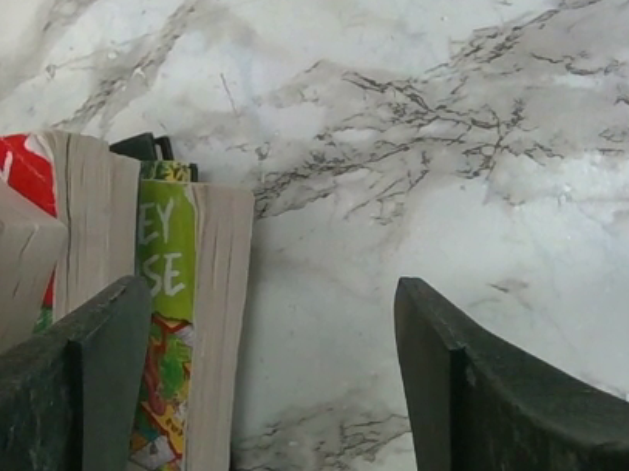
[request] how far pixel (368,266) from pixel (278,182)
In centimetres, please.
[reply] ~5.7 centimetres
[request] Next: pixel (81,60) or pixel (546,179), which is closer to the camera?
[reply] pixel (546,179)
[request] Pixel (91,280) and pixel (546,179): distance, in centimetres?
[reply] ~17.7 centimetres
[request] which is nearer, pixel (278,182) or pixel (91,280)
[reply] pixel (91,280)
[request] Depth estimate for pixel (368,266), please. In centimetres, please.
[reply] ~29.4 centimetres
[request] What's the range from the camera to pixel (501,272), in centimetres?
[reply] ~27.5 centimetres
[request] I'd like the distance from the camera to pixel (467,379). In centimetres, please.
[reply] ~8.9 centimetres
